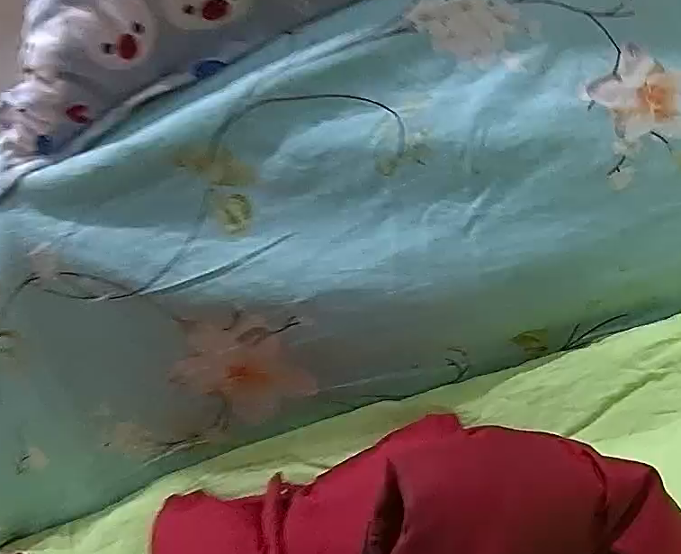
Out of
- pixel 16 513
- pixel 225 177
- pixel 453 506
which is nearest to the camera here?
pixel 453 506

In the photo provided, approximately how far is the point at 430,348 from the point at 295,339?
87mm

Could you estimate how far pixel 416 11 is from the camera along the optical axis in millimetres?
316

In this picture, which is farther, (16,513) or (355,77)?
(16,513)

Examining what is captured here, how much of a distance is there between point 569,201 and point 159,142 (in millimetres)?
256

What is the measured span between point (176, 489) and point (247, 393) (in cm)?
12.3

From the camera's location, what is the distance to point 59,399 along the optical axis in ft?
1.455

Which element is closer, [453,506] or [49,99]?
[453,506]

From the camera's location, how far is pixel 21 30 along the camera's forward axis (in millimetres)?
562

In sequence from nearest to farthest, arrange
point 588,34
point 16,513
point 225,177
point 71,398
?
point 588,34 → point 225,177 → point 71,398 → point 16,513

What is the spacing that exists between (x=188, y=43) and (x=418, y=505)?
36.0cm

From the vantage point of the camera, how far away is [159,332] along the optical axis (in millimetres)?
385

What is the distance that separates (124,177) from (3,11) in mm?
442

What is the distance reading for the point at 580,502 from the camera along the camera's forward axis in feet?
0.278

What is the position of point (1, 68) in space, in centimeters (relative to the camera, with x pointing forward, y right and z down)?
(58.5, -43.4, -28.7)

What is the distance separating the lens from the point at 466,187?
0.312 meters

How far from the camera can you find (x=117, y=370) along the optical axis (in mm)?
412

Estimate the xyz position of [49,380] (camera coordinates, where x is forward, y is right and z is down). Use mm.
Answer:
(436, -256, 77)

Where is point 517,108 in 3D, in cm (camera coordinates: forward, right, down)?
(29.9, 9.7, -9.9)

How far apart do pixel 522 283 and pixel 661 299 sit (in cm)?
8.8

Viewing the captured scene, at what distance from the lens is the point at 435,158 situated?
314mm

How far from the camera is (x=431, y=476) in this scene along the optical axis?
0.084 meters

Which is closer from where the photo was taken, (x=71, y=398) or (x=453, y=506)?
(x=453, y=506)
